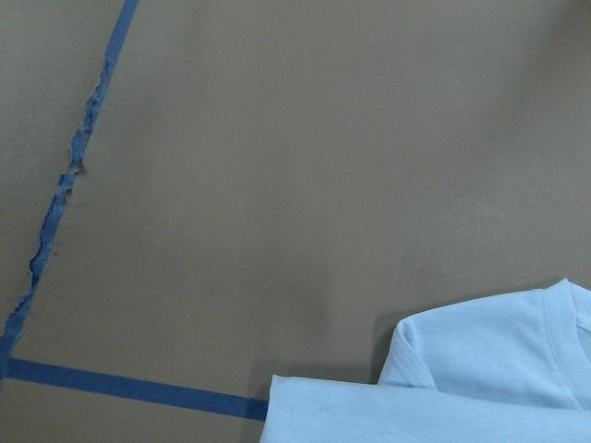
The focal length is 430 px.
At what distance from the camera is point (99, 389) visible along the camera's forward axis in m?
0.227

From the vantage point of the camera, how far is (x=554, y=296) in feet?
0.824

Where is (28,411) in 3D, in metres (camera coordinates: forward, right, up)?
(0.222, -0.139, -0.098)

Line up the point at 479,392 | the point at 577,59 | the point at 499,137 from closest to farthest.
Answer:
the point at 479,392
the point at 499,137
the point at 577,59

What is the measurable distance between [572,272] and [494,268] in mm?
48

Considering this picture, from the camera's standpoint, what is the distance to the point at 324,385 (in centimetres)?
22.5

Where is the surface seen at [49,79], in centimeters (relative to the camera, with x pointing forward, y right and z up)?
(28.7, -16.5, 9.7)

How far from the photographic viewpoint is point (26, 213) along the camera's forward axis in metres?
0.256

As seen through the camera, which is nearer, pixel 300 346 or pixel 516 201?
pixel 300 346

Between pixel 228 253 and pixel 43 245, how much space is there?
10.8 cm

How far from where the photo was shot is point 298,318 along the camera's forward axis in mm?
244

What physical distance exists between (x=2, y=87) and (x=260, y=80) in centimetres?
17.2

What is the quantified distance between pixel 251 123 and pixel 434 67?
0.448 ft

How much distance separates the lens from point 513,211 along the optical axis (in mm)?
271

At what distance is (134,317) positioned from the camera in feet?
0.788

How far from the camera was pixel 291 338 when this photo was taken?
0.790 feet

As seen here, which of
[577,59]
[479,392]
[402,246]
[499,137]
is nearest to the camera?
[479,392]

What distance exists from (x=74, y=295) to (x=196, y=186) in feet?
0.305

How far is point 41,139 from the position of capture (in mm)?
272

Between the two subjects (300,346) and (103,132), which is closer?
(300,346)

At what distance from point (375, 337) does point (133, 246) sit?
0.150 m

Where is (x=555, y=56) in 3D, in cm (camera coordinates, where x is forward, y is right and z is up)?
(31.3, 19.0, 12.3)

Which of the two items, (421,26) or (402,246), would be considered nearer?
(402,246)
